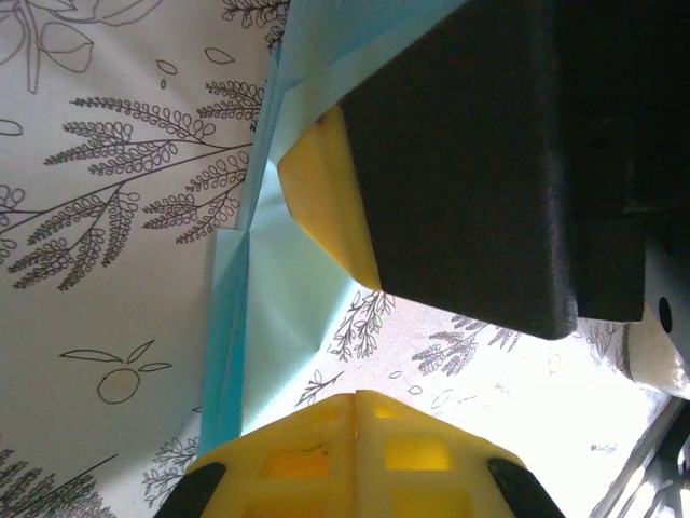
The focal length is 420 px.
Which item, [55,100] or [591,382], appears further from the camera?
[591,382]

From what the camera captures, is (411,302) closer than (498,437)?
Yes

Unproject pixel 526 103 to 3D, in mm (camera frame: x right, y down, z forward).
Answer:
(26, -23, 60)

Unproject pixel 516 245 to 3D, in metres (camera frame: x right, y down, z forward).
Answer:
(0.028, -0.002, 0.069)

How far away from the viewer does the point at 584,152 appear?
0.221ft

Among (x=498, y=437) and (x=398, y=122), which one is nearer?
(x=398, y=122)

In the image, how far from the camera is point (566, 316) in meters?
0.07

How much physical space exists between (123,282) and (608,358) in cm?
24.6

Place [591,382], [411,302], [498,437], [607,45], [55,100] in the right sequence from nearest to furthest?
[607,45], [55,100], [411,302], [498,437], [591,382]

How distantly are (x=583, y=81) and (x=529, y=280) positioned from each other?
0.03 metres

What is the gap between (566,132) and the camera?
6.5cm

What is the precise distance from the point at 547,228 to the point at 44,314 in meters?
0.10

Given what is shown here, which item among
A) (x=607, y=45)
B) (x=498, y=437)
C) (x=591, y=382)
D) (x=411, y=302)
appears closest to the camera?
(x=607, y=45)

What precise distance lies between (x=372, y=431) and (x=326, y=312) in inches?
2.21

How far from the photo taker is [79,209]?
8.9cm

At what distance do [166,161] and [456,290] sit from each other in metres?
0.07

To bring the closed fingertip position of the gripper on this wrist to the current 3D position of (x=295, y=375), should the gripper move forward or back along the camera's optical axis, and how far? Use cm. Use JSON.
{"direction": "forward", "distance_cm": 2.7}

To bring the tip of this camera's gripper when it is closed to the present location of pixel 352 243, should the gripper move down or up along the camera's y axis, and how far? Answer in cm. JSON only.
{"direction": "up", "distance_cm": 3.7}

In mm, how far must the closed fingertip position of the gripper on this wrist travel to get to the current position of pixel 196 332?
44

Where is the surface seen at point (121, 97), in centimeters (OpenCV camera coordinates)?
(-5.0, -3.6, 9.2)

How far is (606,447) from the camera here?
0.788 ft

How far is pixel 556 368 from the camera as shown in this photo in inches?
7.97

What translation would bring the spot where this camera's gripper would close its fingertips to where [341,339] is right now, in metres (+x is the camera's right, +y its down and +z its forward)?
(-0.004, -0.010, 0.036)

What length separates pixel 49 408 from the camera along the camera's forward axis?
0.289ft

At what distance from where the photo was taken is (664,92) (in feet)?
0.20

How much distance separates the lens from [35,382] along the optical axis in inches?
3.40

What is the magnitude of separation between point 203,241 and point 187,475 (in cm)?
5.7
